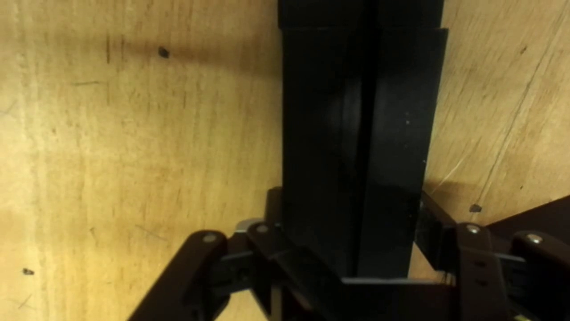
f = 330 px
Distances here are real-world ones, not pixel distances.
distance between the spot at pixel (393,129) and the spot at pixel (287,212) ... 60 millimeters.
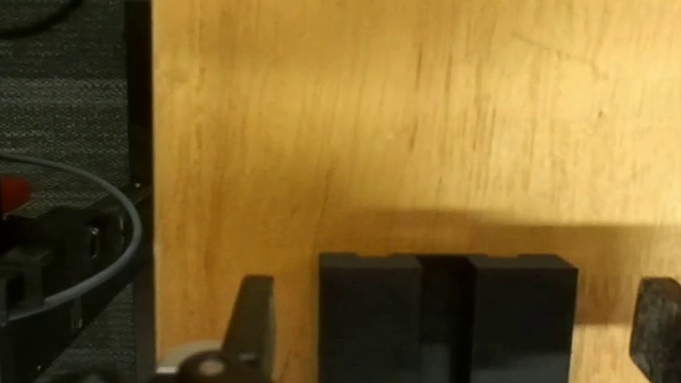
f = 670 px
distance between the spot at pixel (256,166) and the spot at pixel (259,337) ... 59 millimeters.
